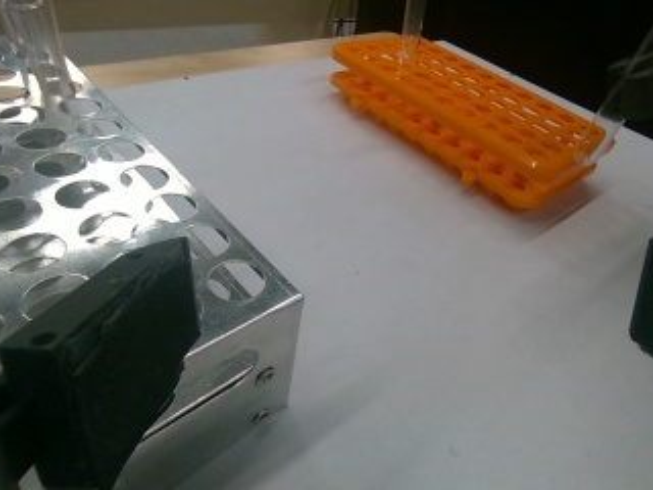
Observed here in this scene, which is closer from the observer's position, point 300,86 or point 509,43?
point 300,86

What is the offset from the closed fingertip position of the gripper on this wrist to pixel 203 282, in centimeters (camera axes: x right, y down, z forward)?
(-6.1, 1.1, 4.3)

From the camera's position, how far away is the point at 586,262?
29.9 centimetres

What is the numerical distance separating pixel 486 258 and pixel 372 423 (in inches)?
5.75

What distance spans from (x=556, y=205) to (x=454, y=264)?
0.437 ft

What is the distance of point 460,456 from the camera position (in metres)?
0.190

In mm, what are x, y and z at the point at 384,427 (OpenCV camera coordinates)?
(26, 82, 197)

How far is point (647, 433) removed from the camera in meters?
0.205

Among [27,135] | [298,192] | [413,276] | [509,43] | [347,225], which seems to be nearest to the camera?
[27,135]

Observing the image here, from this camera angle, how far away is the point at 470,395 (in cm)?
21.3

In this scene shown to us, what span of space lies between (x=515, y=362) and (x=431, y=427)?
65 mm

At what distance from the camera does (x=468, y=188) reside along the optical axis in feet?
1.153

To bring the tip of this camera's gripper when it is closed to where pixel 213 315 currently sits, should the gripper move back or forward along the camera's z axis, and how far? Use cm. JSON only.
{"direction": "forward", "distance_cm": 3.3}

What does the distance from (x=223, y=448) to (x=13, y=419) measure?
0.448 feet

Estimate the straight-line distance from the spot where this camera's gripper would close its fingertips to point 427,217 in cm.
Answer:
21.4

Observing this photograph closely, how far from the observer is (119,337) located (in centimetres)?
6.9

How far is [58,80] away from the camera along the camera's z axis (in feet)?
0.798

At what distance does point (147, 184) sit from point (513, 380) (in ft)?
0.648

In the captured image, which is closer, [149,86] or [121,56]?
[149,86]

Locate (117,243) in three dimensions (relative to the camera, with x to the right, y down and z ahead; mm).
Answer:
(-72, 0, 161)

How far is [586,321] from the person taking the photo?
0.257 metres

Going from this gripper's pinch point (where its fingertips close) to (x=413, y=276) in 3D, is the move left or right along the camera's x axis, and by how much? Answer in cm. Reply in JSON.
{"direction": "right", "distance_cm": 3.4}

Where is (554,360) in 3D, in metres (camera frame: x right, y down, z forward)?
(0.126, 0.064, 0.233)

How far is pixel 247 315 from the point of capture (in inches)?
5.72

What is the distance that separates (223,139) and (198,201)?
189 millimetres

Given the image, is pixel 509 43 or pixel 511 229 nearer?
pixel 511 229

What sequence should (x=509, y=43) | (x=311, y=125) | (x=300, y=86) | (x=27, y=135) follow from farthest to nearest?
1. (x=509, y=43)
2. (x=300, y=86)
3. (x=311, y=125)
4. (x=27, y=135)
